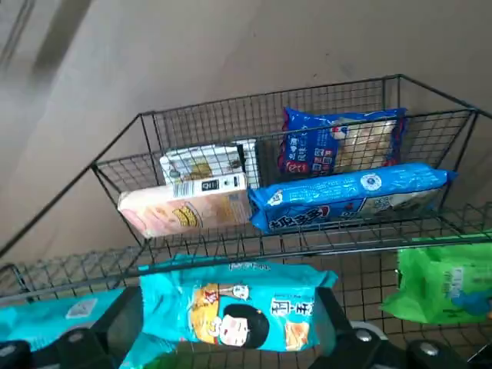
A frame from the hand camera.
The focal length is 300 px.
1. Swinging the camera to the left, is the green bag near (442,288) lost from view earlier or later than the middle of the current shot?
earlier
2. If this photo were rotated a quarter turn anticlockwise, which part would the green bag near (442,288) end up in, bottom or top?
top
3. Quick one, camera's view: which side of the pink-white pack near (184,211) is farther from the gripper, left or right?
left
